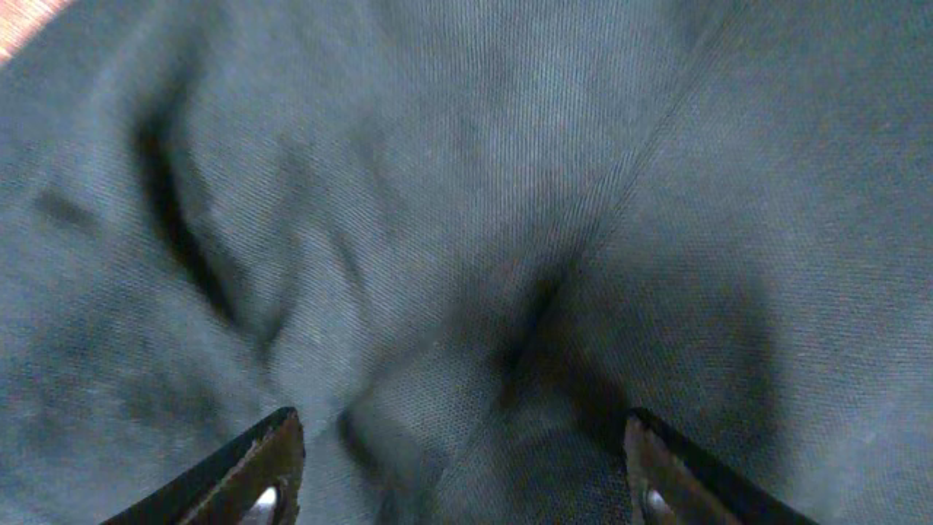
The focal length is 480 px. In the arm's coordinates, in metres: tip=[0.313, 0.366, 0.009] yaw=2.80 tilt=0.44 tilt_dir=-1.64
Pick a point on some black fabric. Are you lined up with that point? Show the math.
Black fabric: at (458, 223)
Spot straight below the gripper: (470, 409)
Error right in the picture ≈ -0.002 m
Error up in the picture ≈ 0.043 m
Picture right, in the arm's axes = (cos(yaw), sin(yaw)) = (cos(2.80), sin(2.80)) = (-0.942, 0.335)
Picture up, in the arm's axes = (-sin(yaw), cos(yaw)) = (-0.335, -0.942)
Move = error right × picture right + error up × picture up = -0.002 × (-0.942, 0.335) + 0.043 × (-0.335, -0.942) = (-0.013, -0.041) m
Goal = tip + move = (0.313, 0.366) + (-0.013, -0.041) = (0.300, 0.325) m
Distance to move = √((-0.013)² + (-0.041)²) = 0.043 m
Lined up (within 0.02 m)? 0.043 ≥ 0.02, so no
